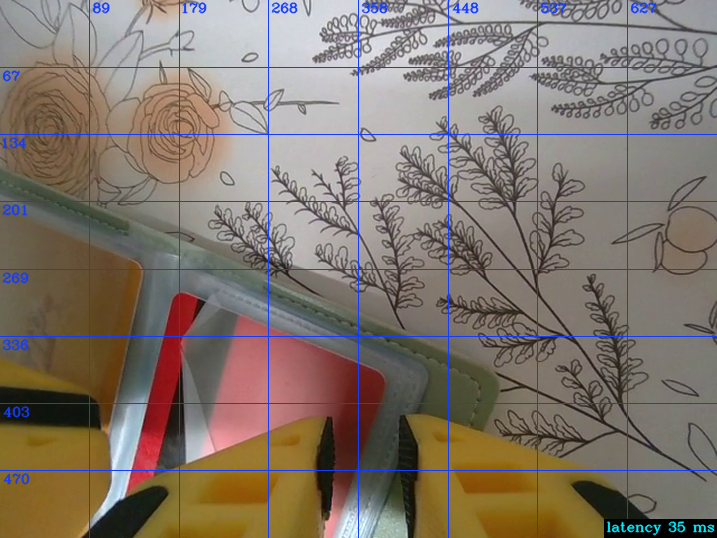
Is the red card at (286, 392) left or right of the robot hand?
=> Left
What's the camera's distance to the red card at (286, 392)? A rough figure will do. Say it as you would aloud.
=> Four inches
